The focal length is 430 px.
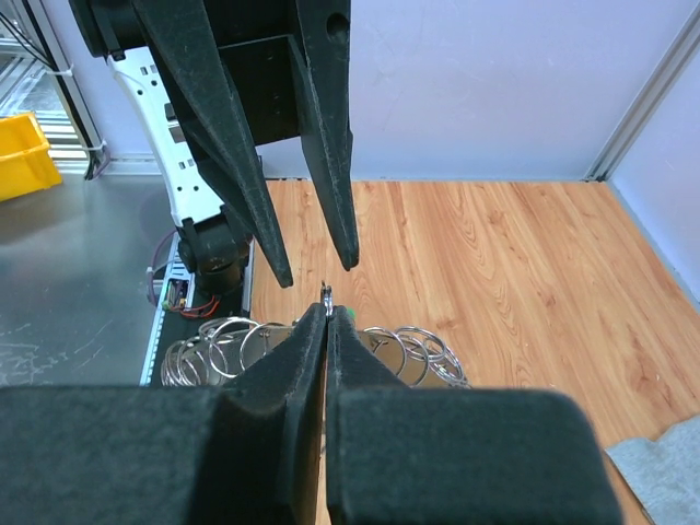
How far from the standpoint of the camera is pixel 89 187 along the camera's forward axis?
745 mm

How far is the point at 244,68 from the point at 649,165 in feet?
2.94

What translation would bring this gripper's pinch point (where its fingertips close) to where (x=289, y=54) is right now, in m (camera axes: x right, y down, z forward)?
(-0.016, -0.099, 0.014)

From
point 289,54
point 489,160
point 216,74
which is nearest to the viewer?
point 216,74

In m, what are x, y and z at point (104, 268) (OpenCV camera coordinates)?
(-0.365, 0.013, 0.636)

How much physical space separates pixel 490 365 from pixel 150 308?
0.48 metres

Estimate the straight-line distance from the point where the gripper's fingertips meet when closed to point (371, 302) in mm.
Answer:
494

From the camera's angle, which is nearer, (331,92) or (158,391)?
(158,391)

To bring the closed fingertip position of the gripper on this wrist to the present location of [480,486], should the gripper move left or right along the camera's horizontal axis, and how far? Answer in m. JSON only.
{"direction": "right", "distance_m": 0.016}

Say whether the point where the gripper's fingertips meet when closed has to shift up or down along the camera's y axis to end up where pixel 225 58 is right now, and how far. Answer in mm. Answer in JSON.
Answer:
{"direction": "up", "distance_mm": 94}

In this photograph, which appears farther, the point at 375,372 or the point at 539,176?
the point at 539,176

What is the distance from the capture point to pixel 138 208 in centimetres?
72.3

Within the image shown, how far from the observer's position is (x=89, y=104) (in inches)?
28.09

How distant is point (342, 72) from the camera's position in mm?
145

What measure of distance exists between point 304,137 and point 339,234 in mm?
54

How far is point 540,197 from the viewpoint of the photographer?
831mm

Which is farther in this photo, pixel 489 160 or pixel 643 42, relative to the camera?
pixel 489 160

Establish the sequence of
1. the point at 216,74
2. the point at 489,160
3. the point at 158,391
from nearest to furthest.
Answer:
the point at 158,391, the point at 216,74, the point at 489,160

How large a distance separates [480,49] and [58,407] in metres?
0.80

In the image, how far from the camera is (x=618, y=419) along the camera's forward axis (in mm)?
551

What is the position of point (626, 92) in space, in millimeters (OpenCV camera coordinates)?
(522, -312, 786)

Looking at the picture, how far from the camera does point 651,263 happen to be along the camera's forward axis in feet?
2.43

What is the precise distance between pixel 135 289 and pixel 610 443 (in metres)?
0.67

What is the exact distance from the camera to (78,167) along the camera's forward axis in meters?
0.77

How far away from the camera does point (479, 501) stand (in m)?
0.03

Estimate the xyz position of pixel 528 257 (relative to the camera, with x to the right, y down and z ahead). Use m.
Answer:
(0.310, -0.003, 0.723)

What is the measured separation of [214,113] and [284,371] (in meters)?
0.09
